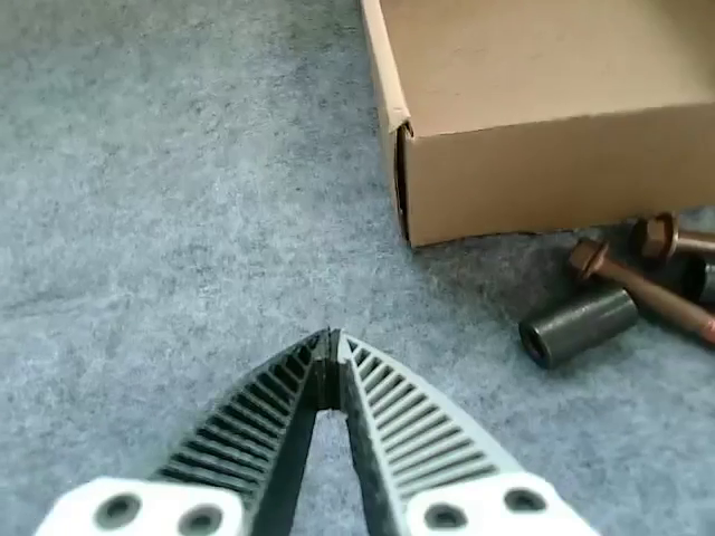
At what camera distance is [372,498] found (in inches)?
3.48

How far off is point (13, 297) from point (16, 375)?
3.7 centimetres

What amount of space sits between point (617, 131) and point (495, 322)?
72 mm

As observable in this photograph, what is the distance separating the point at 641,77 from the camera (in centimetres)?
22.0

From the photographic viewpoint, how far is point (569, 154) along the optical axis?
0.157 meters

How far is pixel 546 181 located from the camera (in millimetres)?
168

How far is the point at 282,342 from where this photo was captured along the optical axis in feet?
0.609

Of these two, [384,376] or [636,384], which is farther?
[636,384]

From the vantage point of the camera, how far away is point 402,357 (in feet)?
0.580

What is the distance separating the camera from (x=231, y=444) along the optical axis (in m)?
0.089

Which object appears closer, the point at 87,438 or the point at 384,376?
the point at 384,376

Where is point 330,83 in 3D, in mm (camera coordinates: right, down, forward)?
(-14, -92, 253)

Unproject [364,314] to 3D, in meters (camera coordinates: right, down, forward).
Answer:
(0.003, 0.017, 0.187)

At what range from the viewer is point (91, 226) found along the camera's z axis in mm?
226

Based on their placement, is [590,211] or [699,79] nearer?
[590,211]

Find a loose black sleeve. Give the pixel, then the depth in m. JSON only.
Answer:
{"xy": [578, 324], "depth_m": 0.161}

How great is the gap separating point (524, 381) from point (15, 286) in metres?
0.209

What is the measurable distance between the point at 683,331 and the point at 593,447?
0.170 feet
